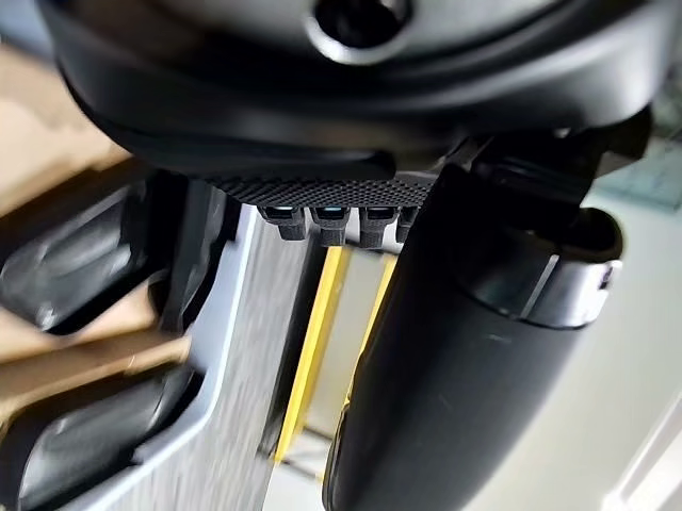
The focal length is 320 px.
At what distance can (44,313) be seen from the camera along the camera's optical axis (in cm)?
31.8

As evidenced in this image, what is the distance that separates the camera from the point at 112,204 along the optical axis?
1.125ft

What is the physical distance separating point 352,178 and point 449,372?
42 mm

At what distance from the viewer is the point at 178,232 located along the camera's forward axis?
418mm

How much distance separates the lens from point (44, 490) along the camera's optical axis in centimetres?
32.5

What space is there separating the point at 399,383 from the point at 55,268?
390 millimetres

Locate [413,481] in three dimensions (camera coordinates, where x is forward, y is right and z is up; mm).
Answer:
(73, 13, -48)

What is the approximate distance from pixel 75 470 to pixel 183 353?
18.2 cm

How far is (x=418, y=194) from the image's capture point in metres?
0.101

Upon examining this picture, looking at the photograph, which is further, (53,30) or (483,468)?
(483,468)

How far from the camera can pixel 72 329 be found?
1.146 ft

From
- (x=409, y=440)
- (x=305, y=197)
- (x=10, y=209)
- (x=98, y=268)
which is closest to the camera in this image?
(x=409, y=440)

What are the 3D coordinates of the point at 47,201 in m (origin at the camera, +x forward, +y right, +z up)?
(0.308, -0.301, 0.068)

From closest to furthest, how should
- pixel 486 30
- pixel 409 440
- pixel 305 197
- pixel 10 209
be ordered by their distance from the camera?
pixel 486 30 → pixel 409 440 → pixel 305 197 → pixel 10 209

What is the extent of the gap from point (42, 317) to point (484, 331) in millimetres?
428

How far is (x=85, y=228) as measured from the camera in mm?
323

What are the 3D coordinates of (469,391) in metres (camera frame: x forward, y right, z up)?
(0.061, 0.021, -0.023)

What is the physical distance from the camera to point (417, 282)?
2.36 inches

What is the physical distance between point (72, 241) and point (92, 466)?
0.907 ft

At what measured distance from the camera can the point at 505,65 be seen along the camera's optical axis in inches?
1.63

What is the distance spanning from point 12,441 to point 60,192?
24.5 cm

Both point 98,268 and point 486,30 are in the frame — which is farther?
point 98,268

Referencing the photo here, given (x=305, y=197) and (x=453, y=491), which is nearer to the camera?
(x=453, y=491)
